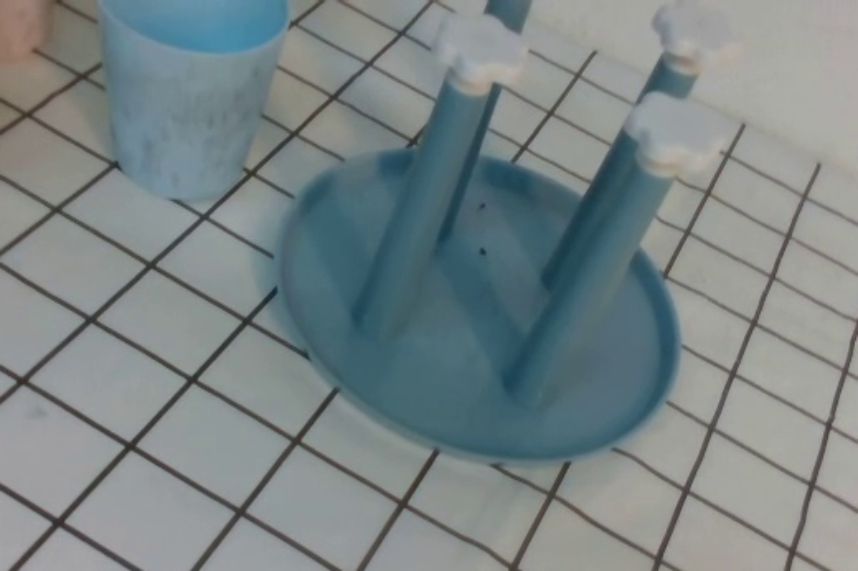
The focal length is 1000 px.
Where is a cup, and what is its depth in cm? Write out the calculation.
Location: (192, 65)
Endpoints: (109, 99), (264, 99)
Size in the image = 264 - 109 = 155 px
Real size ~ 6.3 cm
Distance = focal length * real size / size in the image = 1000 * 6.3 / 155 = 40.6 cm
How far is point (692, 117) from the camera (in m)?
0.32
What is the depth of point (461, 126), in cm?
33.8
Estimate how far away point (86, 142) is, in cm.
45.4
